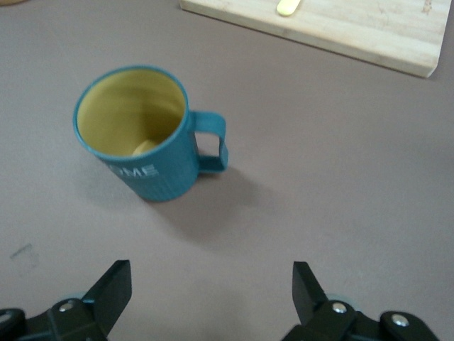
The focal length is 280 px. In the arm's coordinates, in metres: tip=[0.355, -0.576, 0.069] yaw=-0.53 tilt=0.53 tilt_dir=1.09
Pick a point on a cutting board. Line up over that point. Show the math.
Cutting board: pixel (396, 35)
Going straight down, the gripper lands at: (220, 284)
Offset right in the picture ≈ 0.211 m
Offset up in the picture ≈ 0.271 m
Picture right, in the arm's axes = (cos(yaw), sin(yaw)) = (cos(-0.53), sin(-0.53)) = (0.863, -0.506)
Picture up, in the arm's axes = (-sin(yaw), cos(yaw)) = (0.506, 0.863)
Move = offset right × picture right + offset up × picture up = 0.211 × (0.863, -0.506) + 0.271 × (0.506, 0.863) = (0.319, 0.127) m
Goal = tip + move = (0.355, -0.576) + (0.319, 0.127) = (0.674, -0.449) m
Length of the move = √(0.319² + 0.127²) = 0.343 m
Lined up already (within 0.02 m)? 0.343 ≥ 0.02, so no
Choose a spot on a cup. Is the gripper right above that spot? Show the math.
Cup: pixel (135, 121)
Going straight down, the gripper lands at: (220, 284)
Offset right in the picture ≈ -0.078 m
Offset up in the picture ≈ 0.141 m
Picture right, in the arm's axes = (cos(yaw), sin(yaw)) = (cos(-0.53), sin(-0.53)) = (0.863, -0.506)
Picture up, in the arm's axes = (-sin(yaw), cos(yaw)) = (0.506, 0.863)
Move = offset right × picture right + offset up × picture up = -0.078 × (0.863, -0.506) + 0.141 × (0.506, 0.863) = (0.004, 0.161) m
Goal = tip + move = (0.355, -0.576) + (0.004, 0.161) = (0.359, -0.415) m
Length of the move = √(0.004² + 0.161²) = 0.161 m
Lined up (within 0.02 m)? 0.161 ≥ 0.02, so no
